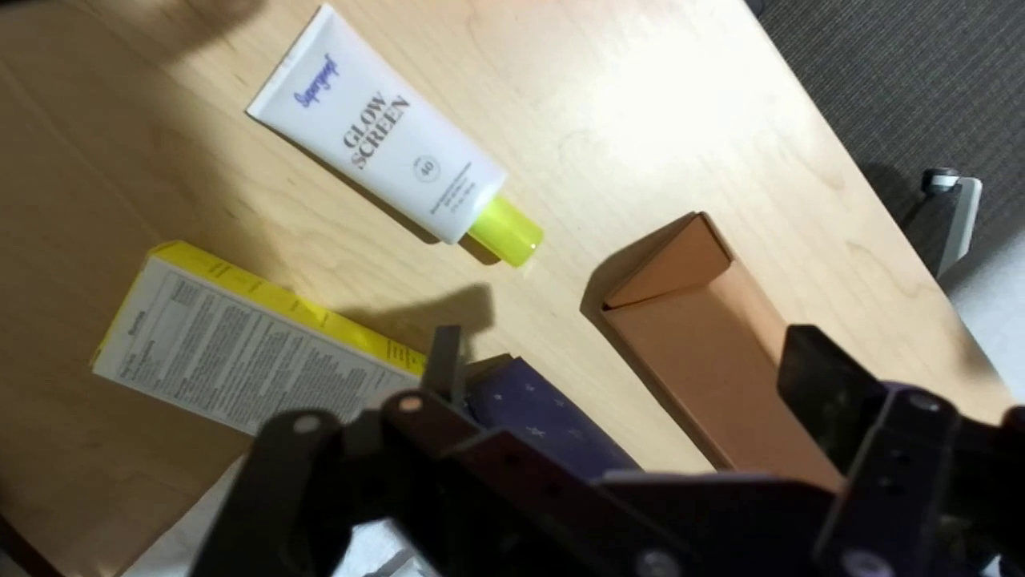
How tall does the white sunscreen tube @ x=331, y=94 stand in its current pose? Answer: The white sunscreen tube @ x=331, y=94 stands 0.028 m high.
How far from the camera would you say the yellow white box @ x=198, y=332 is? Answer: Looking through the camera, the yellow white box @ x=198, y=332 is about 0.219 m away.
